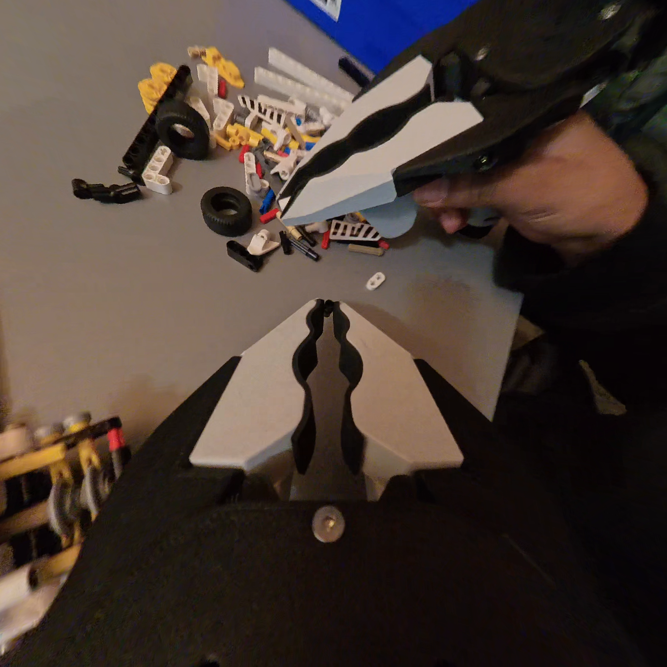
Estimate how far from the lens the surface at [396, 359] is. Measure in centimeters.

9.5 cm

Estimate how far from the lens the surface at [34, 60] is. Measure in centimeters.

18.9 cm

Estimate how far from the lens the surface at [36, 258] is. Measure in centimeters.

14.7 cm

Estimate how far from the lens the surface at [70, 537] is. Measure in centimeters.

9.1 cm

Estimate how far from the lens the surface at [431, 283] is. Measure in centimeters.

21.3 cm

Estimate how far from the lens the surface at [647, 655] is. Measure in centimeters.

11.7 cm

